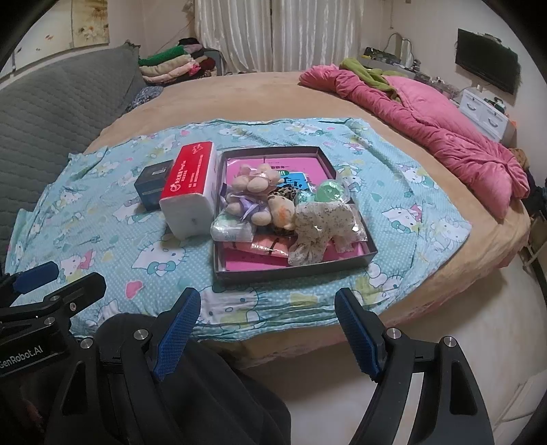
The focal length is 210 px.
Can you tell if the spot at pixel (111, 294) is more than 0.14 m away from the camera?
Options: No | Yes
Yes
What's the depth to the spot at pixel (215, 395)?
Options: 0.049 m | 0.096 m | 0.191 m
0.191 m
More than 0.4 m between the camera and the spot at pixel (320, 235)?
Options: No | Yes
No
